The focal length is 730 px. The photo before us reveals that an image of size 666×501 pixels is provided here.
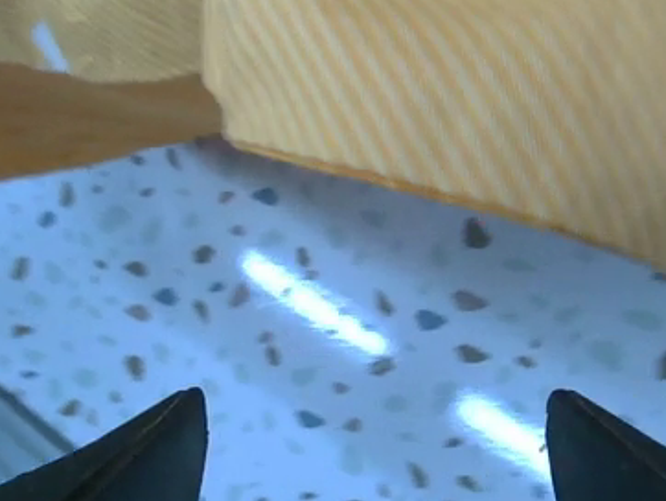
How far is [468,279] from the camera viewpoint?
0.420m

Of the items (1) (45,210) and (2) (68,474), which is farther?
(1) (45,210)

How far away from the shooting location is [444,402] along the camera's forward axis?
42.2 cm

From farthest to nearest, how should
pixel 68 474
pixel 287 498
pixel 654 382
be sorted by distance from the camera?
pixel 287 498
pixel 654 382
pixel 68 474

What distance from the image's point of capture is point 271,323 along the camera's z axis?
473 mm

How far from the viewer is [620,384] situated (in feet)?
1.248

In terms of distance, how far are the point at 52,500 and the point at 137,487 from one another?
1.9 centimetres

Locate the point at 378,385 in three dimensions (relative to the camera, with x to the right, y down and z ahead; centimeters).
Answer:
(2.8, 8.4, 44.1)

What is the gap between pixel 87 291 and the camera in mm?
538

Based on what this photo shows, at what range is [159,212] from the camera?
0.515 metres

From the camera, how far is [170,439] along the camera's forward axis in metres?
0.124

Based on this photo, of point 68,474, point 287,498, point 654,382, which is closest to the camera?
point 68,474

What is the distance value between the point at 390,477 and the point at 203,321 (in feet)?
0.542

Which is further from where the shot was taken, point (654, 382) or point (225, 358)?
point (225, 358)

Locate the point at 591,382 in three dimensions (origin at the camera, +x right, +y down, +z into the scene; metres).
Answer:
(0.143, 0.073, 0.387)

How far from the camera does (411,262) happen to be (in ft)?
1.429

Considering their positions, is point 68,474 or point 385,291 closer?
point 68,474

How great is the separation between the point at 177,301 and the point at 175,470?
1.269ft

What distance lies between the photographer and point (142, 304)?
518 millimetres

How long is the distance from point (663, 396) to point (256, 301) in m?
0.255

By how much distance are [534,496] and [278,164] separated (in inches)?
10.18

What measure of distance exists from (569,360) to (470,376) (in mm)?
58

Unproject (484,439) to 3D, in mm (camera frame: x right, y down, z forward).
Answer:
(89, 110, 411)
